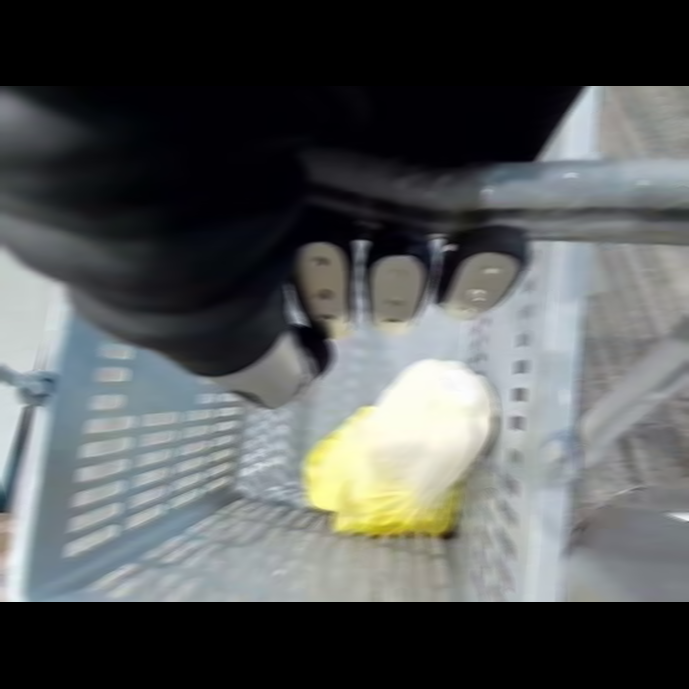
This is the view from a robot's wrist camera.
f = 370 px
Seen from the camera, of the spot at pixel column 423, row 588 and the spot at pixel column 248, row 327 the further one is the spot at pixel column 423, row 588.
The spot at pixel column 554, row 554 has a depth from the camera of 5.6in.
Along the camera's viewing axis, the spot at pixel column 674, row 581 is 4.8in out.
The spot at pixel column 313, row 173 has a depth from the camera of 2.6in.
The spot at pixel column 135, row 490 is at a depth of 10.4in.
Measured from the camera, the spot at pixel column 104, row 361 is 9.4in away.
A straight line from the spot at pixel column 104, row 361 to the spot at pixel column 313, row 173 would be 9.1in long.
